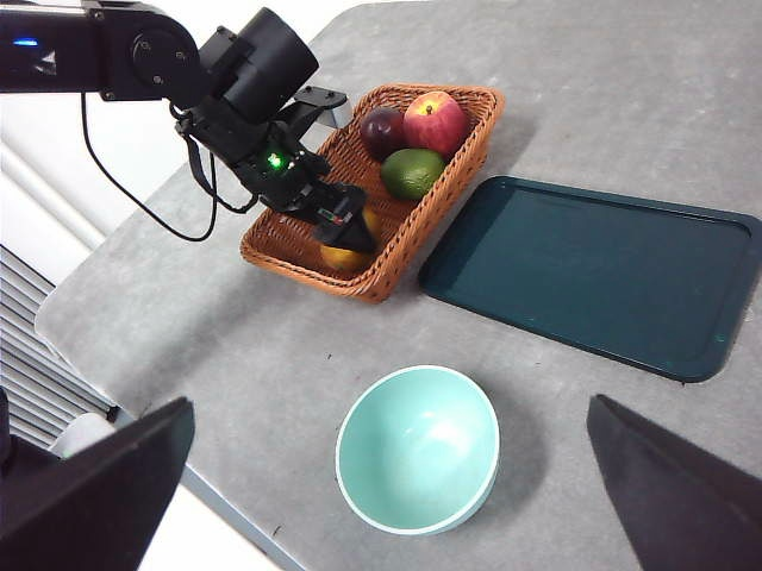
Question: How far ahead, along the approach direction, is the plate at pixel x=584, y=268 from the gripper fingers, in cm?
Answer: About 34 cm along the axis.

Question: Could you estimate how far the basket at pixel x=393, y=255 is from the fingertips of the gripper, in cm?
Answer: 37 cm in a straight line.

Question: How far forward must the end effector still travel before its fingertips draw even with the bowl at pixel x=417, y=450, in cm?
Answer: Approx. 24 cm.

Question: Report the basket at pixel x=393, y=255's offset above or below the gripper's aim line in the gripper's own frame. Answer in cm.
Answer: You'd move 8 cm down.

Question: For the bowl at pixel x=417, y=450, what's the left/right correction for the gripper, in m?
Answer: 0.02 m right or so.

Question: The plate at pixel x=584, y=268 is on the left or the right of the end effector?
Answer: Hmm, right.

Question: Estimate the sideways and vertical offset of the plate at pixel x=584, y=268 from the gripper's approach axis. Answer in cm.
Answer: It's 17 cm right and 9 cm down.

